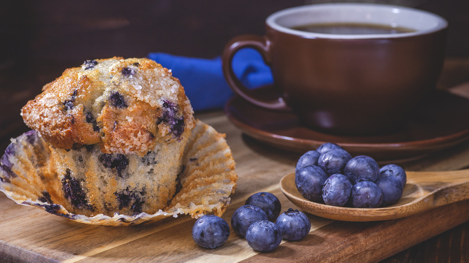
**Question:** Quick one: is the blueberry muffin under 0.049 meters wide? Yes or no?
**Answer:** No.

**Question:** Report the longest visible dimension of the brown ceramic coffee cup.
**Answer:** 0.120 meters.

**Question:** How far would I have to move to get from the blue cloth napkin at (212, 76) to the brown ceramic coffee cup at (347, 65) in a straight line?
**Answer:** 0.138 meters.

